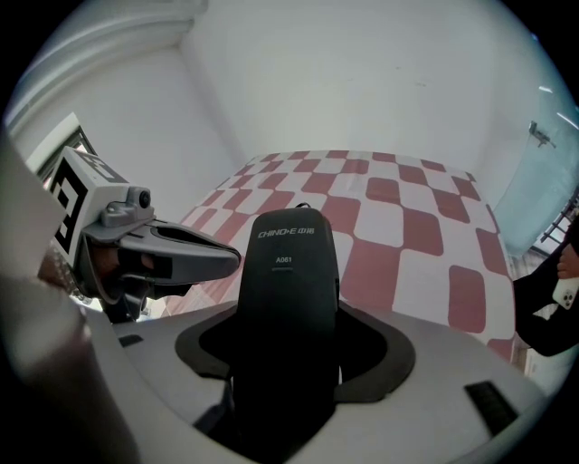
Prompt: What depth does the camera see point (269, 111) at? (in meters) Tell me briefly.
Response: In camera coordinates, point (269, 111) has a depth of 0.81 m.

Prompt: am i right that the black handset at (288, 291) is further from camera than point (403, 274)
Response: No.

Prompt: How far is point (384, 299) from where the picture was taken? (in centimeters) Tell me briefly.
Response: The camera sees point (384, 299) at a depth of 13 cm.

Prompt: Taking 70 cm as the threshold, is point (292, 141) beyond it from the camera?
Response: Yes.

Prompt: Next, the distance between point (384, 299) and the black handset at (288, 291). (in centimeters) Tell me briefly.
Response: Measured point to point, point (384, 299) and the black handset at (288, 291) are 12 cm apart.

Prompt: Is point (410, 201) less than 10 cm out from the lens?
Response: No.

